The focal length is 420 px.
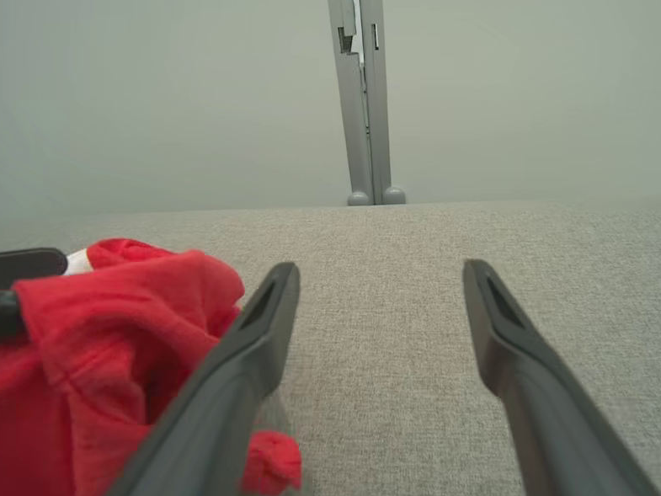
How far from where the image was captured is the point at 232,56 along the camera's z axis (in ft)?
1.893

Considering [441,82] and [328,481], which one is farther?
[441,82]

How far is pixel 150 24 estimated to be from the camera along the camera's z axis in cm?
56.2

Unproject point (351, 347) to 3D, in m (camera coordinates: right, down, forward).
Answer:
(0.012, 0.056, 0.235)

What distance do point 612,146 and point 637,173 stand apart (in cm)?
6.0

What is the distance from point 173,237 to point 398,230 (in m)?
0.195

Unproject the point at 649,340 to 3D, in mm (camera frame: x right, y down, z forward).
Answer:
(177, 52, 214)

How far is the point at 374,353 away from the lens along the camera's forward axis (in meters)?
0.230

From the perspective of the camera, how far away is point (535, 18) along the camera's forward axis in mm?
493

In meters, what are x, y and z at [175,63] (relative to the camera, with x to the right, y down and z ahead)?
(-0.215, -0.258, 0.589)

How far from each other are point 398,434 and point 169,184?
0.613m

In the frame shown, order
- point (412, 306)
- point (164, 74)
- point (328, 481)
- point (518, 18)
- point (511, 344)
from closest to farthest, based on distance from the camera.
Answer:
point (511, 344) < point (328, 481) < point (412, 306) < point (518, 18) < point (164, 74)

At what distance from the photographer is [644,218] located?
315 millimetres

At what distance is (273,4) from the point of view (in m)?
0.537

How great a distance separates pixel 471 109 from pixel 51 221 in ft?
1.759

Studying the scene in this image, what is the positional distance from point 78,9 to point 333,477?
65.4cm

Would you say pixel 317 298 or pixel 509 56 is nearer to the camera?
pixel 317 298

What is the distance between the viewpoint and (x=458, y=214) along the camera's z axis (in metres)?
0.364

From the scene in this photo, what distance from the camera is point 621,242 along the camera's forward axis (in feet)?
0.961

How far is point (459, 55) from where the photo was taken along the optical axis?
543 mm

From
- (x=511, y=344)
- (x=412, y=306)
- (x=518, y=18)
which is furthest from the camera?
(x=518, y=18)

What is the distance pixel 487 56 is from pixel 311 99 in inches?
9.86

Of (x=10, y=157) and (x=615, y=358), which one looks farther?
(x=10, y=157)
